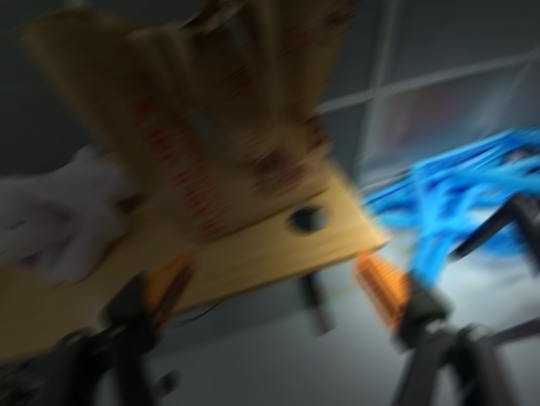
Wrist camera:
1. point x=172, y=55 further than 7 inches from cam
Yes
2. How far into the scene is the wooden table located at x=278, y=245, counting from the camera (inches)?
14.3 inches
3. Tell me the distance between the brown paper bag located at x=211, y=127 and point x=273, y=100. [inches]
3.9 inches
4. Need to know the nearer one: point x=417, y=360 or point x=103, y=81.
Point x=417, y=360
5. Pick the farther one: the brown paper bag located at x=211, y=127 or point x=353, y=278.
Point x=353, y=278
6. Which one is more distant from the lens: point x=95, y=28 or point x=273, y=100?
Point x=273, y=100
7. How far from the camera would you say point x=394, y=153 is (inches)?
48.4 inches
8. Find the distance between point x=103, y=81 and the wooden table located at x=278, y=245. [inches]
12.5 inches
